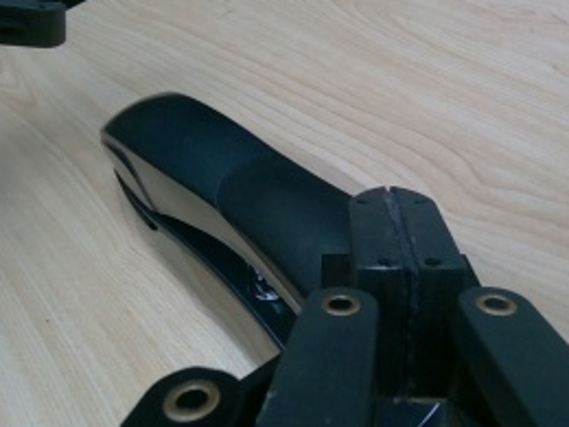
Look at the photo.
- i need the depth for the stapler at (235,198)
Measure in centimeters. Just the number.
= 18.8
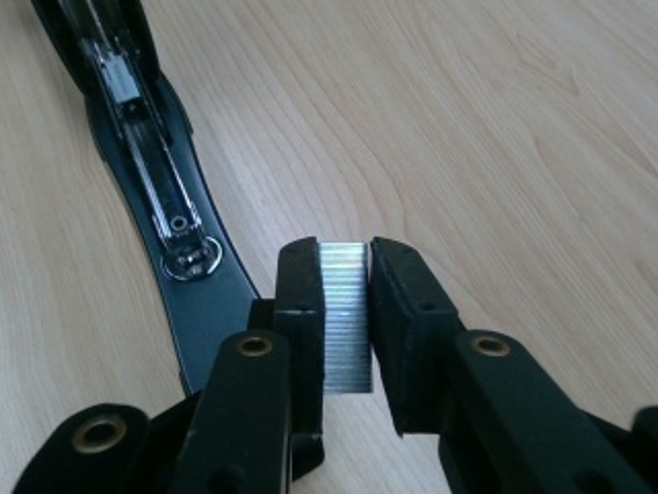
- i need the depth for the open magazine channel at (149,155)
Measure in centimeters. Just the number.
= 21.6
